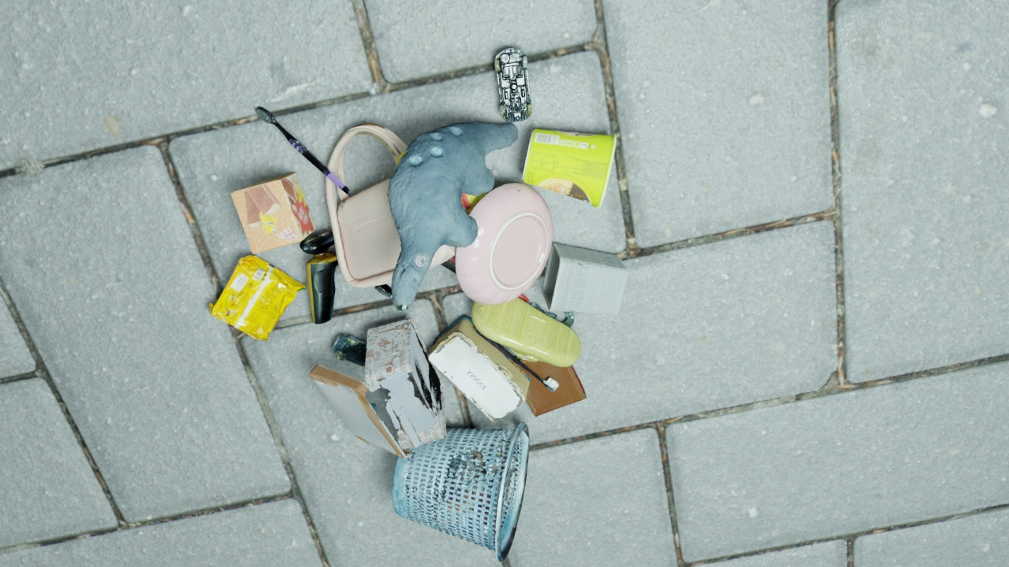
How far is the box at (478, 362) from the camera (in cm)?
119.7
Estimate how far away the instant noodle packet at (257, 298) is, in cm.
115.7
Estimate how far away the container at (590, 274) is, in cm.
114.3
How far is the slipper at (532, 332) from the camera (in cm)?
116.4
